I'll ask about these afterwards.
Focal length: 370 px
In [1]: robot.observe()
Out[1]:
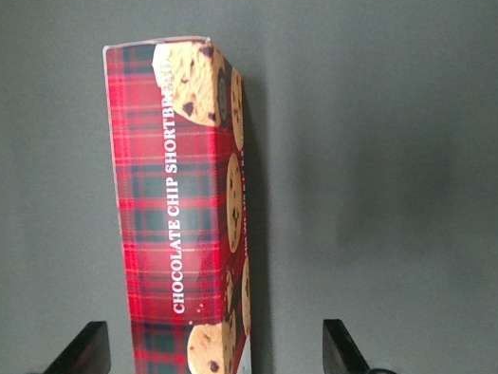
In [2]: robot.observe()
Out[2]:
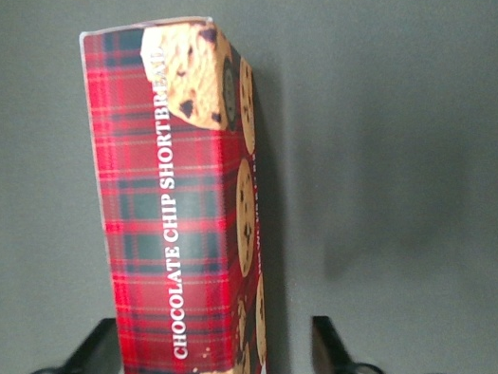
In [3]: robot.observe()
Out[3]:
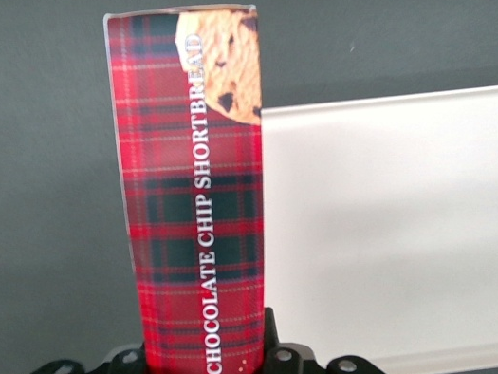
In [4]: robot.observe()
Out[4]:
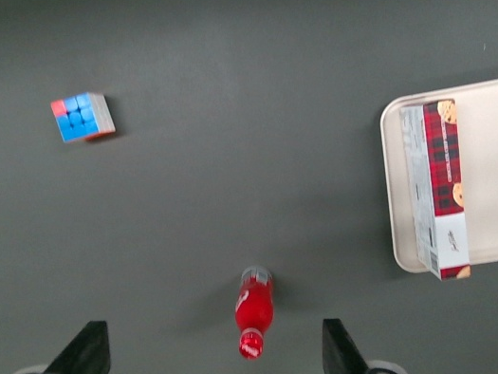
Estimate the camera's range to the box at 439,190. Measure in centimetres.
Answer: 47.6 centimeters
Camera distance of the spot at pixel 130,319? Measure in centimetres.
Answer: 62.0 centimeters
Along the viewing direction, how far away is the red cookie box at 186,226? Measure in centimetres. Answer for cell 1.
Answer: 13.7 centimeters
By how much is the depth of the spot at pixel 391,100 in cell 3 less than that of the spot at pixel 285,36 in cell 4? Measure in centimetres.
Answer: 19.0 centimeters
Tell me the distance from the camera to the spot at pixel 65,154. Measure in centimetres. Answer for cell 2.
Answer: 20.2 centimeters
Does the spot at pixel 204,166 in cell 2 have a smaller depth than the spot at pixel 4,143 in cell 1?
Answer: yes
